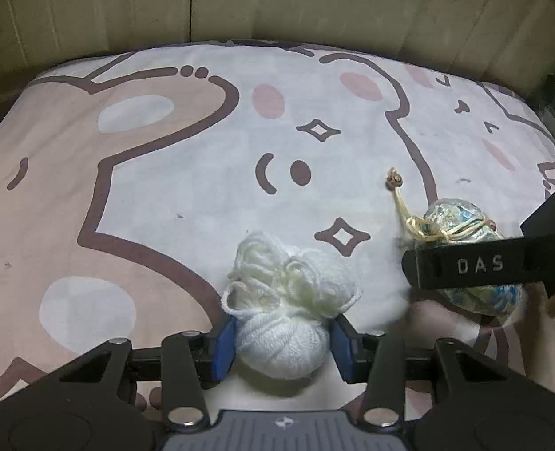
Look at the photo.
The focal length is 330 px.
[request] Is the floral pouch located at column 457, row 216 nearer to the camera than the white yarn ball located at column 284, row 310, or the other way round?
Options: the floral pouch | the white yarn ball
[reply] the white yarn ball
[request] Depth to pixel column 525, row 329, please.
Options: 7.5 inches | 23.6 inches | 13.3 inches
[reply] 7.5 inches
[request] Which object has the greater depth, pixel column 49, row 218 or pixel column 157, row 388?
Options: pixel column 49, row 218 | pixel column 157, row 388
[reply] pixel column 49, row 218
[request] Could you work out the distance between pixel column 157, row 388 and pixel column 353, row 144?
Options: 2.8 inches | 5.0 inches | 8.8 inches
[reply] 8.8 inches
